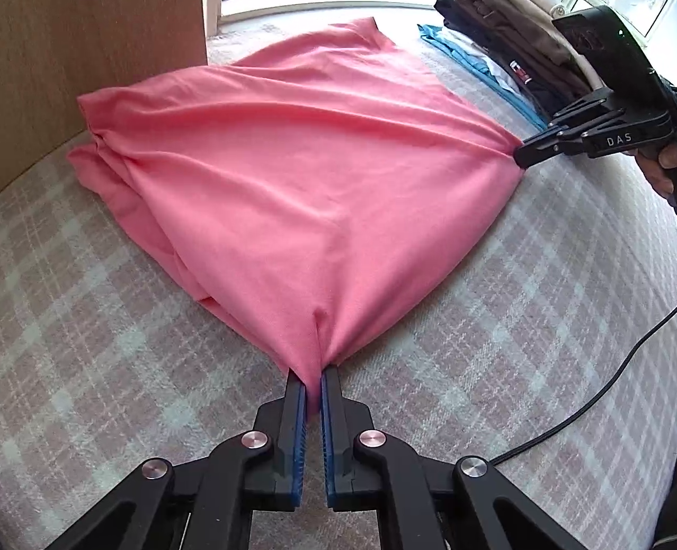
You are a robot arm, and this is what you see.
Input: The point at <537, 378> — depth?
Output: Around 15.4 cm
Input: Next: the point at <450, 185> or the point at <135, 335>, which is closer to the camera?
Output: The point at <135, 335>
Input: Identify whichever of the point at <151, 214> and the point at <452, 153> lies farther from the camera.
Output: The point at <452, 153>
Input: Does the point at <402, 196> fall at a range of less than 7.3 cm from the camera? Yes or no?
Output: No
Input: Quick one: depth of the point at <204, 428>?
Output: Around 10.8 cm
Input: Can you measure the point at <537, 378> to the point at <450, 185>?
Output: Around 12.2 cm
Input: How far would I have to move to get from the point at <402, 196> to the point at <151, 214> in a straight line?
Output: Around 12.6 cm
